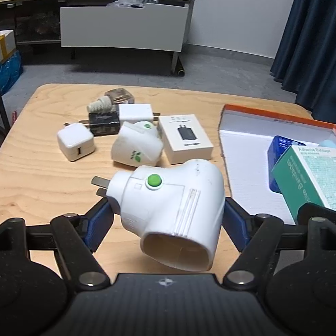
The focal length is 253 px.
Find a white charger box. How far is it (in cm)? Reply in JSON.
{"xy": [188, 137], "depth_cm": 33.1}
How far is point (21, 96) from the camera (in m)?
1.03
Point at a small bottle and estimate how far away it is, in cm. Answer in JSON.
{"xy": [111, 99], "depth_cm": 37.9}
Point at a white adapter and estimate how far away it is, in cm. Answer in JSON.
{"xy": [134, 113], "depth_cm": 35.7}
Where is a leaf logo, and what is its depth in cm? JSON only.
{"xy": [138, 159], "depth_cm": 29.2}
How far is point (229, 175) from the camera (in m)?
0.32
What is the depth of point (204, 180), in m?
0.12
